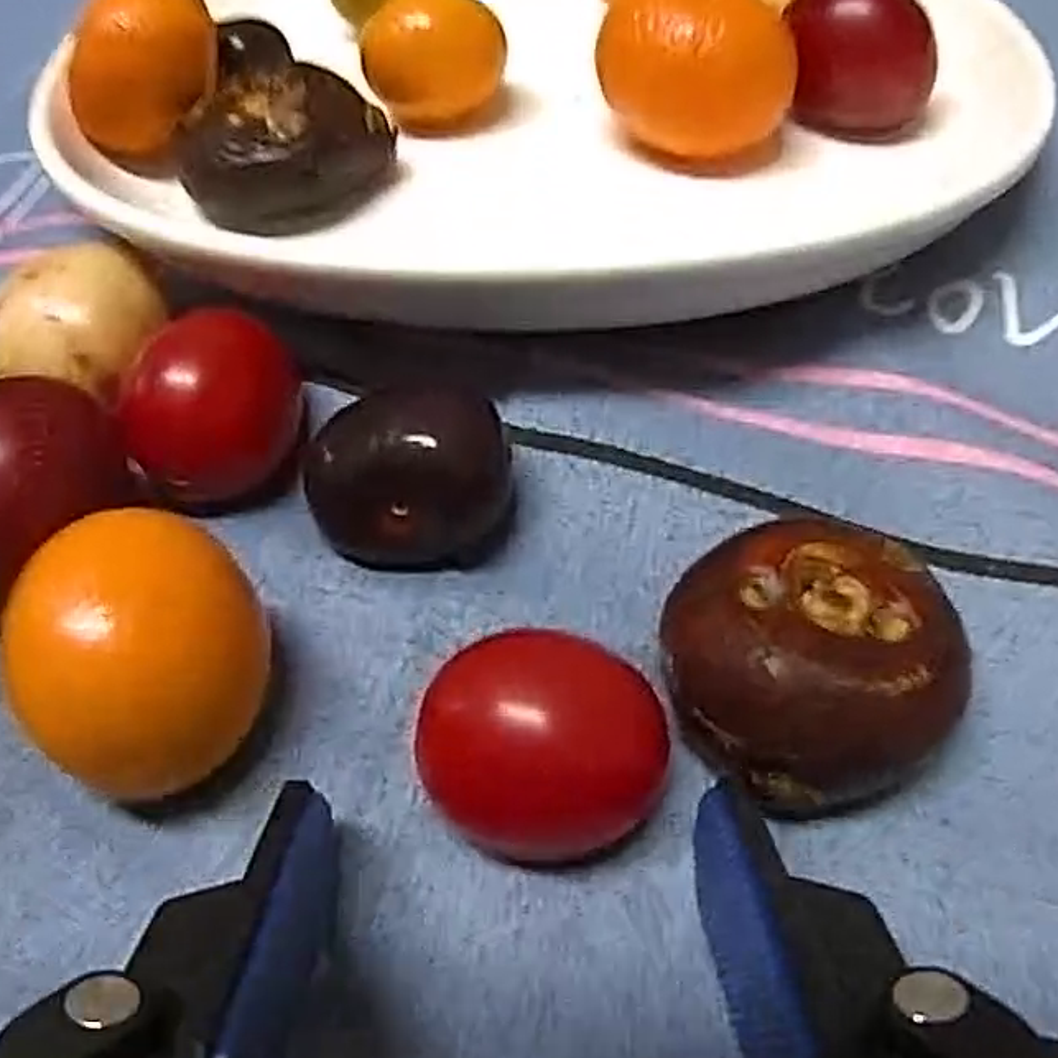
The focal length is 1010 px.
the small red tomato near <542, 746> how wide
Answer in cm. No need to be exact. That'd be about 3 centimeters.
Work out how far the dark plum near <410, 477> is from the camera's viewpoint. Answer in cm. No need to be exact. 15 centimeters from the camera.
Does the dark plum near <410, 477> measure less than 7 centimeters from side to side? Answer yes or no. yes
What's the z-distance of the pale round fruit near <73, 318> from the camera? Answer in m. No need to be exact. The depth is 0.17 meters.
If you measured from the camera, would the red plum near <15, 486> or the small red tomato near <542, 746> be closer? The small red tomato is closer to the camera.
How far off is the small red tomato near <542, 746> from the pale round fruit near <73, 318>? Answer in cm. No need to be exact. approx 12 centimeters
